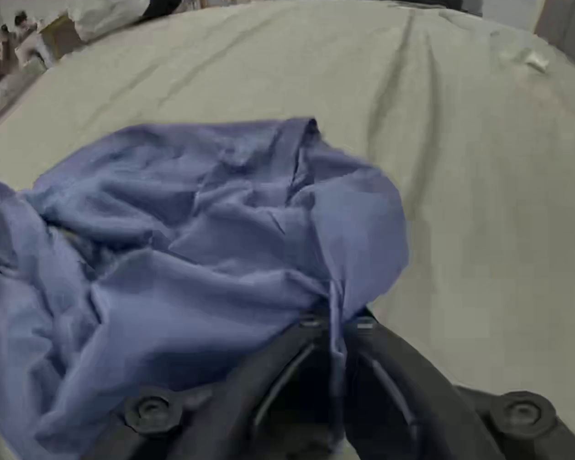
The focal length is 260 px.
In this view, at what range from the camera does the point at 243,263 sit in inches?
5.44

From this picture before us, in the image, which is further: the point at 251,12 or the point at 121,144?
the point at 251,12

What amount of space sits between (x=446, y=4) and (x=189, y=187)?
2762 millimetres

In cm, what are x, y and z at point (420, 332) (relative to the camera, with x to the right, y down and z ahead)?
(6.3, 5.4, 11.3)

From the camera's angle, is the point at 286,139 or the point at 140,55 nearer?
the point at 286,139

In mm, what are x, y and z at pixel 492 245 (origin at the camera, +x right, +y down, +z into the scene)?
(138, 16, 140)

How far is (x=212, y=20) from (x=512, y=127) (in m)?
0.624

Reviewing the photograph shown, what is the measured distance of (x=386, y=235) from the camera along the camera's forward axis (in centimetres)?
13.4

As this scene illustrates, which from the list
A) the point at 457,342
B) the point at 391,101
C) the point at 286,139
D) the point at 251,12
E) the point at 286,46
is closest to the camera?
the point at 457,342

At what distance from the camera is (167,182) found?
0.551ft

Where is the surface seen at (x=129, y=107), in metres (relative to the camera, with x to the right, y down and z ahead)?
(-0.207, -0.140, 0.268)

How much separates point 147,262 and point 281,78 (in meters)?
0.235

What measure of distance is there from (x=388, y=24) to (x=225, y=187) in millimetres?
496

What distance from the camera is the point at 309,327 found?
0.099m

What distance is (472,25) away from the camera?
42.2 centimetres

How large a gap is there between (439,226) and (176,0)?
1786mm

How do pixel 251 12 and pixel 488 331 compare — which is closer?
pixel 488 331

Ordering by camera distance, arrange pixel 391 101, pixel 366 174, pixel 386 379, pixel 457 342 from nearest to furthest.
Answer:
pixel 386 379
pixel 457 342
pixel 366 174
pixel 391 101

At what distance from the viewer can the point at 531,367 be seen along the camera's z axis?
9.6 cm

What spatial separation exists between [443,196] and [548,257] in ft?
0.329

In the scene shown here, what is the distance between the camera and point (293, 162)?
0.163 metres

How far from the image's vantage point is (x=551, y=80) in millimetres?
267

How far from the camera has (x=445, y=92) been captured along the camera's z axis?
0.764 feet
